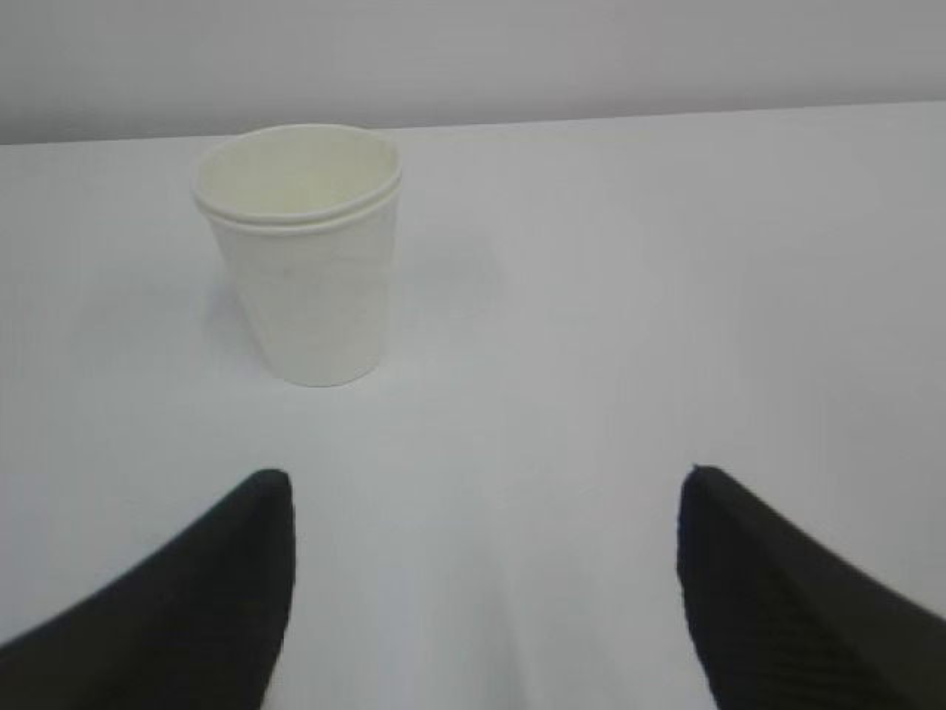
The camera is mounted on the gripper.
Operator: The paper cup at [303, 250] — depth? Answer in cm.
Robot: 24.6 cm
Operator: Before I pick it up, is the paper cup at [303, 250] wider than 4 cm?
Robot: yes
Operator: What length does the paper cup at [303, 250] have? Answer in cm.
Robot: 9.9 cm
